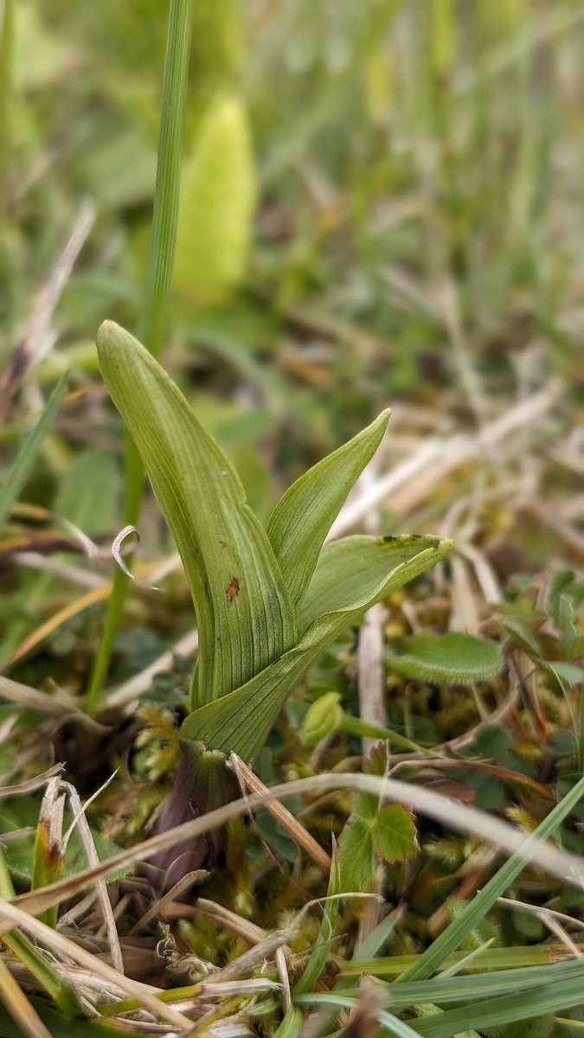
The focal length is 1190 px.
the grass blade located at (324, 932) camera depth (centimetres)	15
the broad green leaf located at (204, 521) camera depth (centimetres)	14
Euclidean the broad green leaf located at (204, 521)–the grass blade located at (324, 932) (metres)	0.05
